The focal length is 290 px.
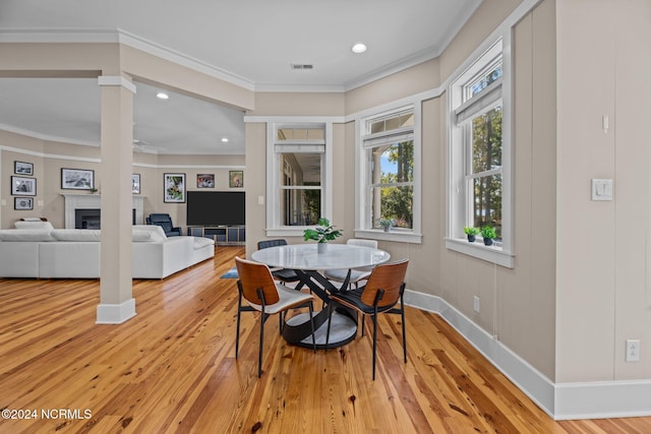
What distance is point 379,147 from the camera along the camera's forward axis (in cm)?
376

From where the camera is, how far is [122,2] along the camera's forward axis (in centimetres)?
242

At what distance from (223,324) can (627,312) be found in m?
2.95

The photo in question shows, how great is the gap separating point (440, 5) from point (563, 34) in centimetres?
122

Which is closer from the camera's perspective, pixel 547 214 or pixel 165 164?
pixel 547 214

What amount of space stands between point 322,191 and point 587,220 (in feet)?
9.70

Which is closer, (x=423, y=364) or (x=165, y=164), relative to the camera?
(x=423, y=364)

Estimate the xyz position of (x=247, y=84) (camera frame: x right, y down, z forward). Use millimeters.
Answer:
(-1042, -1770, 3893)

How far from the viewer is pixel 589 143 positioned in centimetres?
157

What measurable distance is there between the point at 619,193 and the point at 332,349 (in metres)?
2.07

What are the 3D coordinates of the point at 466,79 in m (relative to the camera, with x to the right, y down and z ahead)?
(1.29, -1.26, 2.66)

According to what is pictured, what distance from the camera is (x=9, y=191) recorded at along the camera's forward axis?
20.3 ft

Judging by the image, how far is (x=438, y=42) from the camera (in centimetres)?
297

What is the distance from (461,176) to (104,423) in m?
3.14

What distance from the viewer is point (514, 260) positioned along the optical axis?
191cm

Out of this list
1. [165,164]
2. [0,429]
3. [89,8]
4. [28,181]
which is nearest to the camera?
[0,429]

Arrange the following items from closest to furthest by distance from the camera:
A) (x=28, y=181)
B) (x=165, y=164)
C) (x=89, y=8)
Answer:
(x=89, y=8), (x=28, y=181), (x=165, y=164)

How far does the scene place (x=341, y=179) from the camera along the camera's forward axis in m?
3.99

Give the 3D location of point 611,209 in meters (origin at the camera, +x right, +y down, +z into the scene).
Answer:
(1.55, -0.04, 1.58)

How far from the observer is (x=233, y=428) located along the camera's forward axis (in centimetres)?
147

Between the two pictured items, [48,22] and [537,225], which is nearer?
[537,225]

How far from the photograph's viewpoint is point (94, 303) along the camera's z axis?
344cm

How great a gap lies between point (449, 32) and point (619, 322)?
2.66 m
